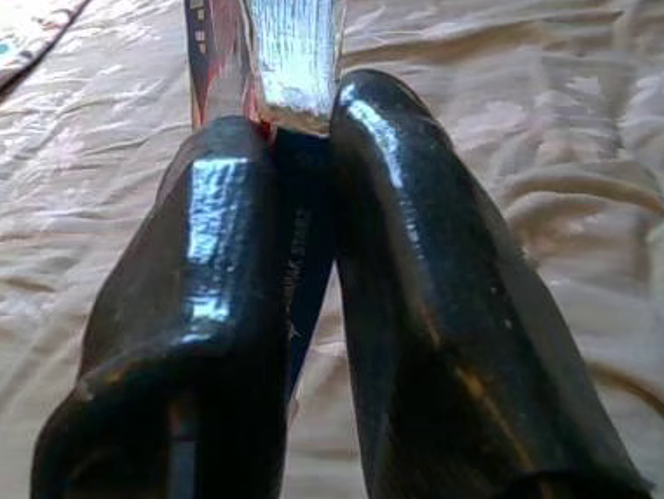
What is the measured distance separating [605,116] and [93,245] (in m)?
0.405

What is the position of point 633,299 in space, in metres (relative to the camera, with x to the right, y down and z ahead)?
(0.159, 0.026, 0.379)

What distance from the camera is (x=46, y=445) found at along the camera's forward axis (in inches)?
2.69

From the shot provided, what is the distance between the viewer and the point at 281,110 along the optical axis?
84mm

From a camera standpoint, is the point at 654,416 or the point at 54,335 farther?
the point at 54,335

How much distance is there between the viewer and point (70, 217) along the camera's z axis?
0.601m

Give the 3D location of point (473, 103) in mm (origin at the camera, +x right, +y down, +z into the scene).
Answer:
(110, -115, 552)

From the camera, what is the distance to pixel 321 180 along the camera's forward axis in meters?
0.082

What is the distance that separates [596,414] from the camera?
0.077m

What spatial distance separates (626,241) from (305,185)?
371 mm

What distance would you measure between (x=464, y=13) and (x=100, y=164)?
0.375 metres

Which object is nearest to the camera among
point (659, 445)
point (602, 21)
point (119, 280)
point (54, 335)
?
point (119, 280)

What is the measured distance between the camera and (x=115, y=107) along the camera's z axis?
0.730 meters

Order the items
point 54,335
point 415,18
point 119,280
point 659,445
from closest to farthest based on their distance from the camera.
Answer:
point 119,280, point 659,445, point 54,335, point 415,18

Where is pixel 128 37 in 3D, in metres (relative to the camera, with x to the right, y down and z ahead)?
(-0.260, -0.268, 0.850)

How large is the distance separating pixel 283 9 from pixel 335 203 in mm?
41

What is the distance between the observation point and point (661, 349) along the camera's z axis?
35.1cm

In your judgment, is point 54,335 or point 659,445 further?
point 54,335

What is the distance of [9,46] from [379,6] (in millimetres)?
521

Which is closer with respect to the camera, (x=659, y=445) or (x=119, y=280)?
(x=119, y=280)

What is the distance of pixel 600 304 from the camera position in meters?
0.382

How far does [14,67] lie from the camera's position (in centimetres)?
84.3

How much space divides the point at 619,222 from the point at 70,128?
22.02 inches
